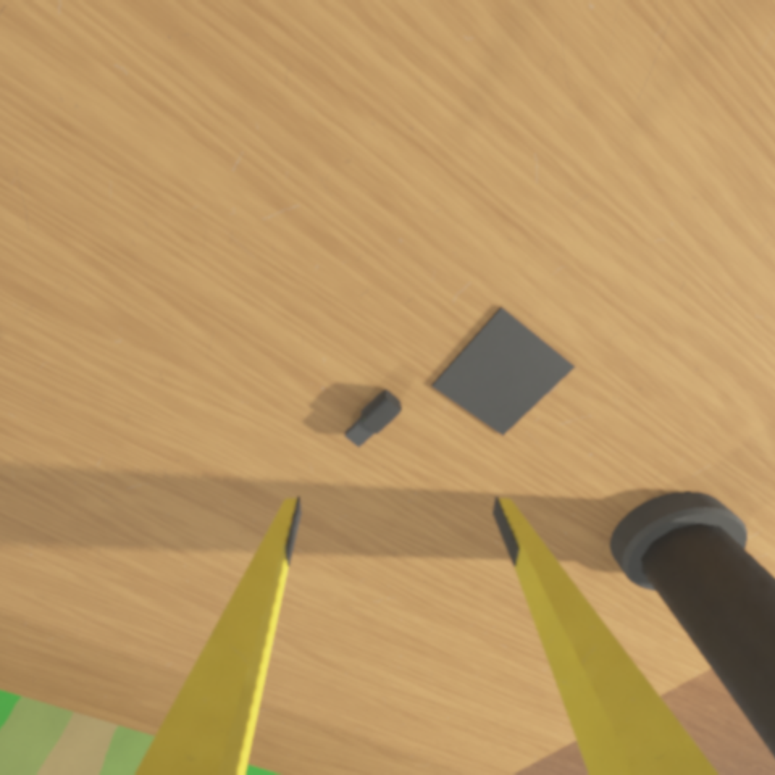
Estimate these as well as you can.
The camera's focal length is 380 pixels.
- Are the gripper fingertips closer than 7 inches to the plug seen at (373, 417)?
- yes
- find the forward offset of the tile seen at (502, 372) from the fingertips along the gripper's pointing direction
- around 4.4 inches
- Tell me how far the end effector's fingertips are from pixel (380, 494).
- around 6.0 inches
- Is the tile seen at (502, 372) left or right of the gripper, and by how much?
- 2.9 inches to the right
